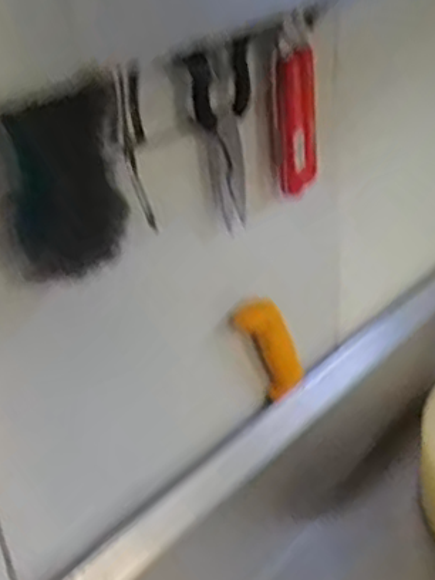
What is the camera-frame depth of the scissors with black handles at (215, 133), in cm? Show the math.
Edges: (232, 40), (242, 225)
Real span across the view ≈ 13.8 cm
Span in the image = sqrt((242 - 232)^2 + (225 - 40)^2) = 185 px
Focal length ≈ 830 px
Depth = focal length * real span / span in the image = 830 * 13.8 / 185 = 61.9 cm
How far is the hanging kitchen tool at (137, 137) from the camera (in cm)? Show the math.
Edges: (126, 67), (146, 222)
Real span across the view ≈ 10.5 cm
Span in the image = sqrt((146 - 126)^2 + (222 - 67)^2) = 156 px
Depth = focal length * real span / span in the image = 830 * 10.5 / 156 = 55.9 cm
